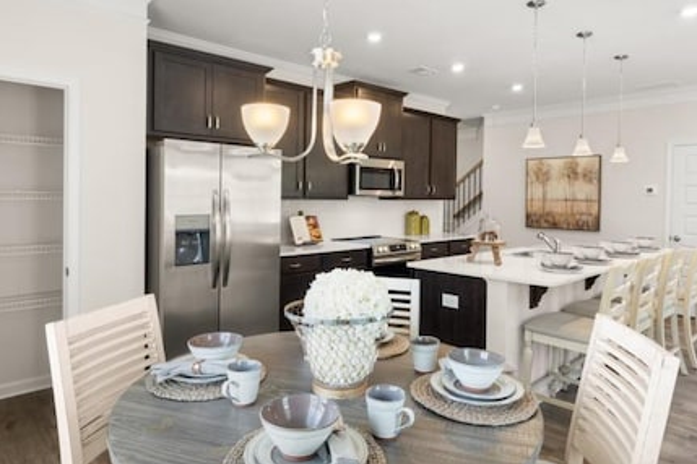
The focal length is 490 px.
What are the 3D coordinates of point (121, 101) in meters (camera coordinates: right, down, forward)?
(-1.42, -0.82, 2.98)

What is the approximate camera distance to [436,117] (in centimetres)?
590

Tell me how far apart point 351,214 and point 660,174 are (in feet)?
12.3

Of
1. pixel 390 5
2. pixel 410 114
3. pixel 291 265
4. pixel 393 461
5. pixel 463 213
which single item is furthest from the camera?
pixel 463 213

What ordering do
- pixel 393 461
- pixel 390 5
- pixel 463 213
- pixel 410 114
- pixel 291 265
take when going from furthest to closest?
1. pixel 463 213
2. pixel 410 114
3. pixel 291 265
4. pixel 390 5
5. pixel 393 461

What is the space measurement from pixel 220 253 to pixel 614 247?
3488 millimetres

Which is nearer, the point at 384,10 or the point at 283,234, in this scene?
the point at 384,10

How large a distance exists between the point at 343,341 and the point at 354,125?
2.52 ft

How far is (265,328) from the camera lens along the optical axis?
3806mm

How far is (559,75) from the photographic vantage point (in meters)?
4.93

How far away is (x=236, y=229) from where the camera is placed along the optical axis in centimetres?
356

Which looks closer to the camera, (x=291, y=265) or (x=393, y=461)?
(x=393, y=461)

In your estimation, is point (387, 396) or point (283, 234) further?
point (283, 234)

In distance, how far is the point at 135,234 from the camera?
3.12 m

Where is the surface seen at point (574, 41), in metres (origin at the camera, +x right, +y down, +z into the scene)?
(1.83, -1.55, 3.82)

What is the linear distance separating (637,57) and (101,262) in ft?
15.2

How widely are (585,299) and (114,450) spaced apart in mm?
3860

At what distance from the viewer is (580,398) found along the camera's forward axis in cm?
168

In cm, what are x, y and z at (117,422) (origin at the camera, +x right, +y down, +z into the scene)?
(-61, 50, 133)

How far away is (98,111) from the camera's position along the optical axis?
9.50ft

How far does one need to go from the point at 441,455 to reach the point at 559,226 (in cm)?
610

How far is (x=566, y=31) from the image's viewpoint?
358cm

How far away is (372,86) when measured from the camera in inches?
193
